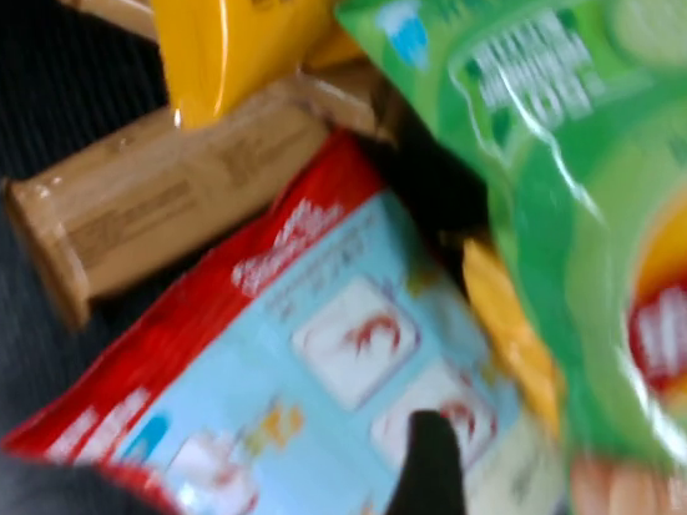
**what is distance of the red-and-light-blue pack at (314, 373) to the camera**
24.9 cm.

**Point (41, 510) or point (246, 494): which one is farther away from the camera?**
Point (41, 510).

**What distance is point (379, 453) from the camera at?**
24.4 cm.

**The brown pack at (153, 212) — depth?**
28.3 cm.

